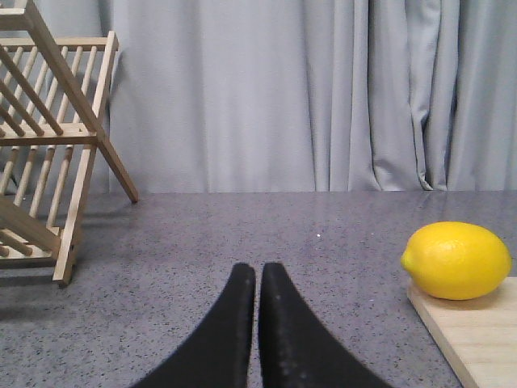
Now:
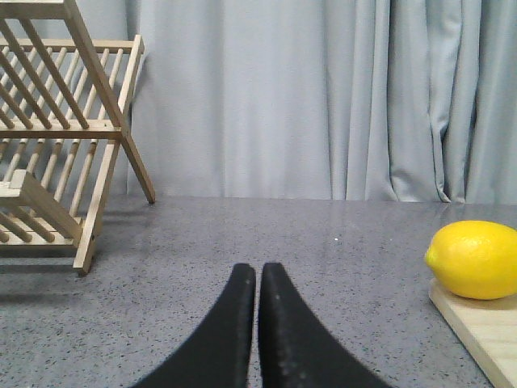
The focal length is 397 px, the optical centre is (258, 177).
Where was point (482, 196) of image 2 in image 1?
[463, 183]
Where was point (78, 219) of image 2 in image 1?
[56, 230]
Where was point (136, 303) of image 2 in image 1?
[117, 315]
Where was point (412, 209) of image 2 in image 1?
[394, 200]
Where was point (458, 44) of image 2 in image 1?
[437, 31]
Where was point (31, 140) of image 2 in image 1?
[5, 147]
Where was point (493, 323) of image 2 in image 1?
[467, 325]
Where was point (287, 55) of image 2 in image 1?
[265, 47]
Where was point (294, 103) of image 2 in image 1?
[275, 96]
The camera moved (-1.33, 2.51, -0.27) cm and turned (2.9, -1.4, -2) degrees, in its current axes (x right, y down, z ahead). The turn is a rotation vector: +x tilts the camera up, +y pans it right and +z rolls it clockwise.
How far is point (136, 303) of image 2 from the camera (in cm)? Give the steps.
In image 1: (117, 315)
Lens distortion: small
Without the rotation = (117, 315) rotated by (-2.9, 1.4, 2) degrees = (120, 332)
Disparity in y = 332 − 303 = 29 px
Pixels from centre = 332 − 177 = 155 px
Depth = (focal length × move down − pixels from centre × move ahead) ÷ disparity = (397 × 2.51 − 155 × (-0.27)) ÷ 29 = (996.47 − (-41.85)) ÷ 29 = 1038.32 ÷ 29 = 35.8 cm
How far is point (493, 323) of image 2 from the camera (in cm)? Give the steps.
In image 1: (467, 325)
Lens distortion: small
Without the rotation = (467, 325) rotated by (-2.9, 1.4, 2) degrees = (478, 358)
Disparity in y = 358 − 323 = 35 px
Pixels from centre = 358 − 177 = 181 px
Depth = (focal length × move down − pixels from centre × move ahead) ÷ disparity = (397 × 2.51 − 181 × (-0.27)) ÷ 35 = (996.47 − (-48.87)) ÷ 35 = 1045.34 ÷ 35 = 29.9 cm
